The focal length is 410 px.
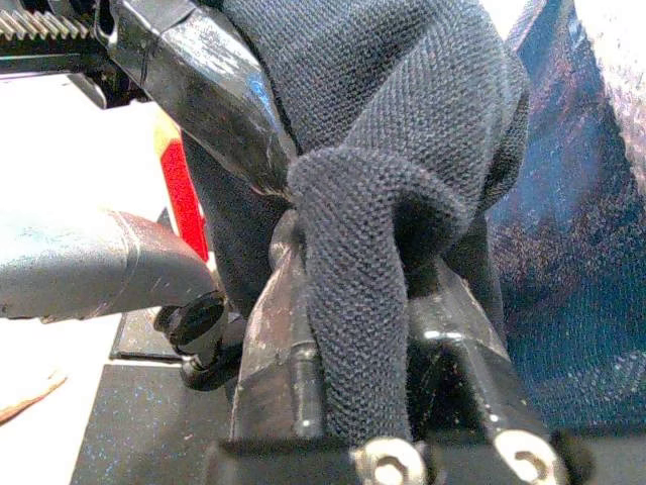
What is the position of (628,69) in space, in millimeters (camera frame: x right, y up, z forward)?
(130, 72, 172)

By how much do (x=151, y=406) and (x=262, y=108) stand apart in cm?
73.0

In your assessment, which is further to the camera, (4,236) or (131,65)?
(4,236)

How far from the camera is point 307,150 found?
6.7 cm

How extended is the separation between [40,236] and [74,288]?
3.9 cm

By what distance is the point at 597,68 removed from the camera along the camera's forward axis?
0.20 metres

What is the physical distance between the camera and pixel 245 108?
6.9 cm

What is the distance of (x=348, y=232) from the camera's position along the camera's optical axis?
54 millimetres

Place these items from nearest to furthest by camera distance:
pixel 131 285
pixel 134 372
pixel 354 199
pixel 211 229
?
pixel 354 199 < pixel 211 229 < pixel 131 285 < pixel 134 372

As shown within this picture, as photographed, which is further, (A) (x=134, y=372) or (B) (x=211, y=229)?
(A) (x=134, y=372)

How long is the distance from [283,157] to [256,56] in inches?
0.89

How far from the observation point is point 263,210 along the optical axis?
112 millimetres

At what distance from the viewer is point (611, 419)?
0.18 m

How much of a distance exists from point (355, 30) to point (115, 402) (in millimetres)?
778

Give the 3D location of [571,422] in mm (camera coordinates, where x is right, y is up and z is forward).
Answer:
(123, -91, 201)

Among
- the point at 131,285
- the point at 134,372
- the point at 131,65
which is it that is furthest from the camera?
the point at 134,372

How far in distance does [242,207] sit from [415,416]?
7.3cm

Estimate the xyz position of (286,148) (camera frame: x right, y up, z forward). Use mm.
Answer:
(-6, 15, 69)

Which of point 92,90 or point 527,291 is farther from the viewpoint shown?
point 527,291

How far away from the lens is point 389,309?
0.05m

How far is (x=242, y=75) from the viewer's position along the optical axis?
0.248 ft

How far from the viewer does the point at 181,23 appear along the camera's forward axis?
75 millimetres

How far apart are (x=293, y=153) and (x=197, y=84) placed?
0.02m
